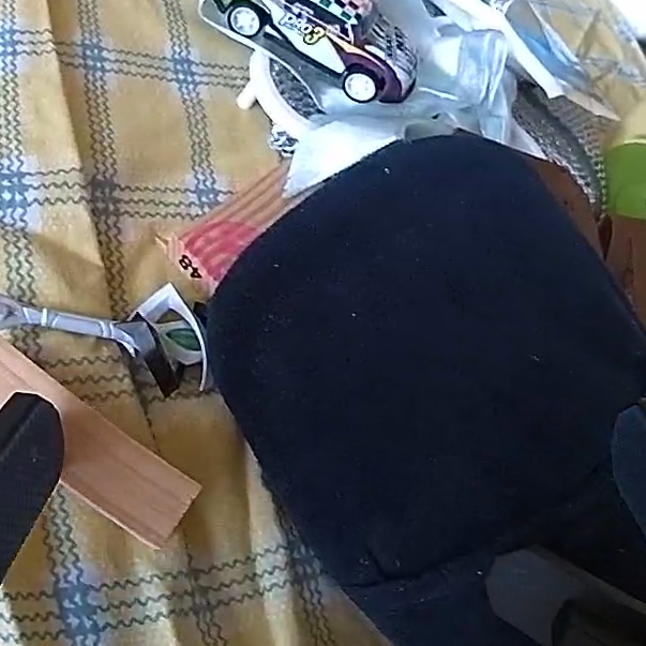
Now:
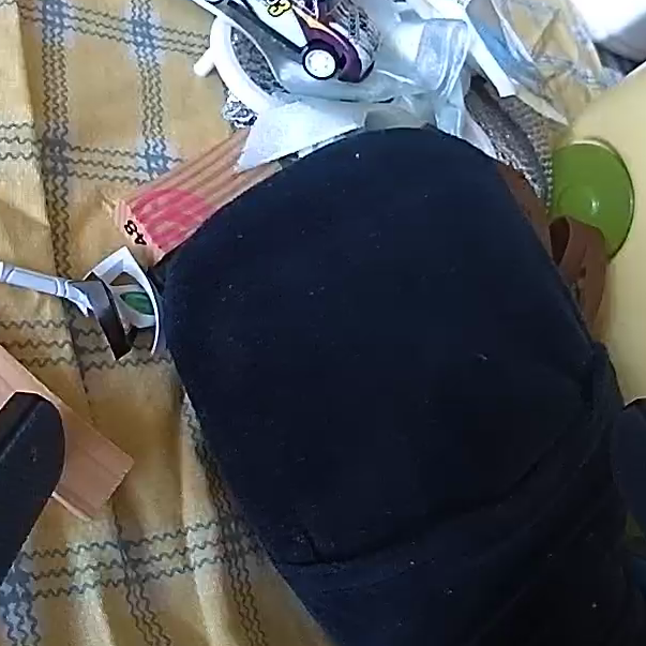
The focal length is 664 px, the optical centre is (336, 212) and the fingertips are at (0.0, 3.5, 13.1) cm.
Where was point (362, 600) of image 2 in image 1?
[431, 614]
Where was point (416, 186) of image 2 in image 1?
[453, 194]
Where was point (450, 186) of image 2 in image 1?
[488, 190]
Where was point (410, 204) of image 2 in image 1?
[449, 212]
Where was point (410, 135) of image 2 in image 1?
[442, 142]
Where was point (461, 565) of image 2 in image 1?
[531, 571]
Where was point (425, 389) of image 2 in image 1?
[482, 396]
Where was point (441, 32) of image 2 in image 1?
[479, 44]
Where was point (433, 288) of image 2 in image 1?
[485, 296]
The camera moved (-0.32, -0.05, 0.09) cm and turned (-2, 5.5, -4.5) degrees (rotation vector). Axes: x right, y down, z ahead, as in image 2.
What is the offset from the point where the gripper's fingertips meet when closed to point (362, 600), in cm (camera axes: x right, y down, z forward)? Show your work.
Match in image 1: (431, 614)
Lens distortion: too large to triangulate
Depth by eye ≈ 12.6 cm
Right of the camera ≈ 0.6 cm
Down from the camera ≈ 8.4 cm
Offset = (right, down, depth) - fingertips = (0.6, 8.4, 12.6) - (0.0, 3.5, 13.1) = (0.6, 4.9, -0.5) cm
Between the fingers? no
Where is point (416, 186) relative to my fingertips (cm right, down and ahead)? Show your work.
Match in image 1: (453, 194)
Lens distortion: too large to triangulate
Depth by eye ≈ 16.7 cm
Right of the camera = (x - centre x) × depth / focal length = (416 - 336) × 16.7 / 664 = 2.0 cm
Down from the camera = (y - centre y) × depth / focal length = (186 - 212) × 16.7 / 664 = -0.7 cm
Offset = (right, down, depth) - fingertips = (2.0, -0.7, 16.7) - (0.0, 3.5, 13.1) = (2.0, -4.2, 3.6) cm
Between the fingers? no
